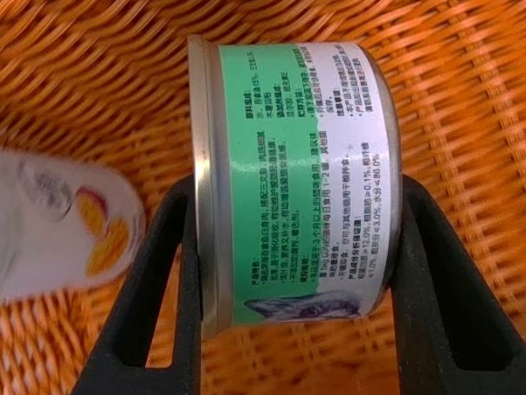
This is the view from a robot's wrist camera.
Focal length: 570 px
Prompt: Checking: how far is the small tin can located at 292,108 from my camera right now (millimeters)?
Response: 96 mm

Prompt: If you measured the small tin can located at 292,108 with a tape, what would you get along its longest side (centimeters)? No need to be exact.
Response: 5 cm

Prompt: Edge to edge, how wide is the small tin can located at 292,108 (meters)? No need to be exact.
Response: 0.03 m

